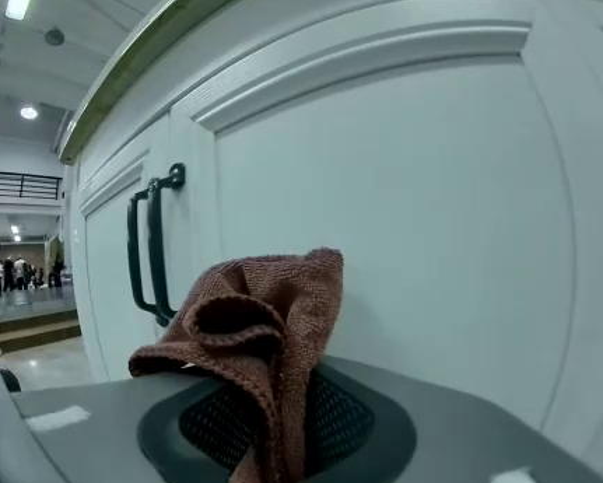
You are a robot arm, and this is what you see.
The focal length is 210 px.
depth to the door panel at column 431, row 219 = 85 millimeters.
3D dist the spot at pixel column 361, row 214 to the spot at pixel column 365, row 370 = 68 millimeters.
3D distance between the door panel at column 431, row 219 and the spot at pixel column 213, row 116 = 147 millimeters.
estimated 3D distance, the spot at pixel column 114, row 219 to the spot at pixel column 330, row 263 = 259 millimeters.
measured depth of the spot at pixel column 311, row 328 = 82 millimeters.
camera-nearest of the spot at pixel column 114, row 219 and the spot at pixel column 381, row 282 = The spot at pixel column 381, row 282.
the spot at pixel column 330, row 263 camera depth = 91 millimeters.
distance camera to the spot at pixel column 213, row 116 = 129 millimeters.
